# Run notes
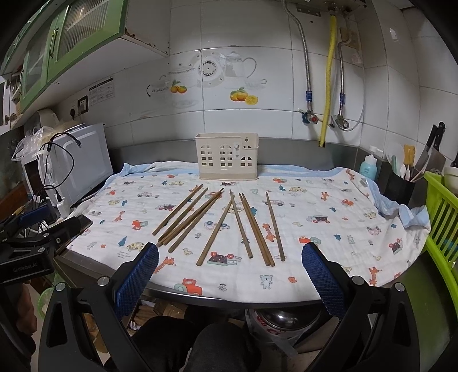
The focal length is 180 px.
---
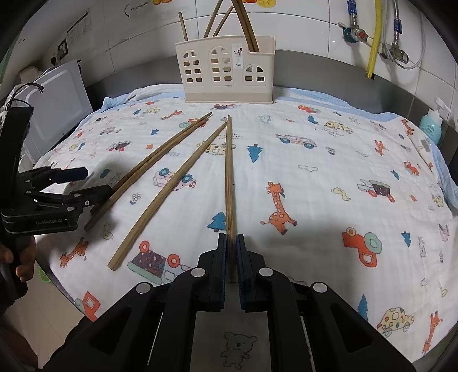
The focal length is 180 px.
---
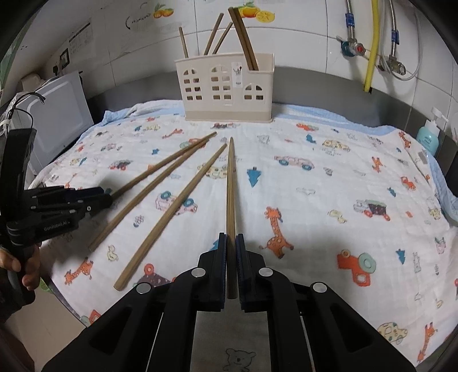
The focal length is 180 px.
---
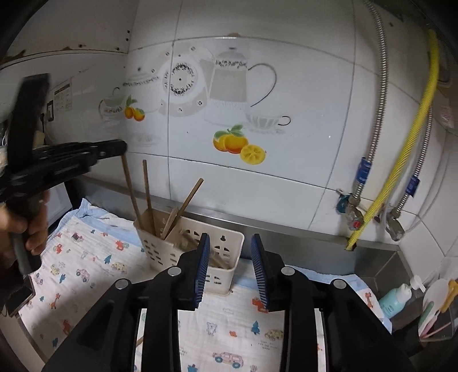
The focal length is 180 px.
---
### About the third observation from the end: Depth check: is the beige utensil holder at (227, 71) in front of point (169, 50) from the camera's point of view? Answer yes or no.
Yes.

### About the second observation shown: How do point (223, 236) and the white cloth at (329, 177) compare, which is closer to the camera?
Looking at point (223, 236) and the white cloth at (329, 177), the camera sits closer to point (223, 236).

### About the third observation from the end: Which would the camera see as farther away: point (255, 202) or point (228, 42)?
Depth comparison of point (255, 202) and point (228, 42): the farther is point (228, 42).

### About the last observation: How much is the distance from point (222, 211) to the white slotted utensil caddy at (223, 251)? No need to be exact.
The white slotted utensil caddy at (223, 251) lies at a distance from point (222, 211) of about 10 cm.

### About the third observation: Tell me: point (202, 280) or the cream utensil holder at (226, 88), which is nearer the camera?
Looking at point (202, 280) and the cream utensil holder at (226, 88), what sits nearer the lens is point (202, 280).

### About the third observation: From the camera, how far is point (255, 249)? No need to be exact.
The camera is separated from point (255, 249) by 15 cm.

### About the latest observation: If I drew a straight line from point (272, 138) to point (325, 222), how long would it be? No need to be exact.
The segment joining point (272, 138) and point (325, 222) has a length of 22 cm.

